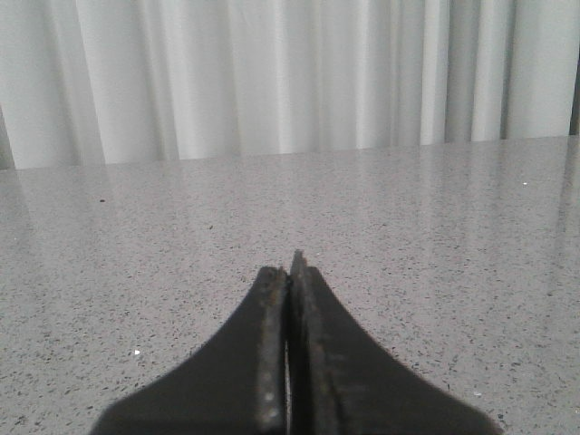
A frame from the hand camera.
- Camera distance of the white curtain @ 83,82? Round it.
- ~29 inches
